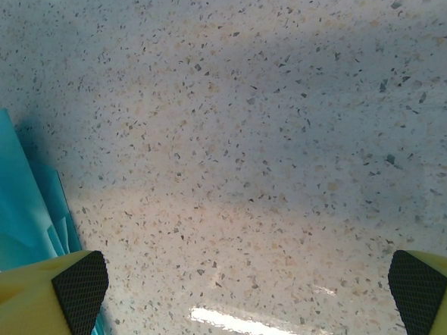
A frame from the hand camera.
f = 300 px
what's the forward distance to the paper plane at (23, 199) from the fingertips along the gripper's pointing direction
8.8cm
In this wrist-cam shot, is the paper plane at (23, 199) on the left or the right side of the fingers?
Left
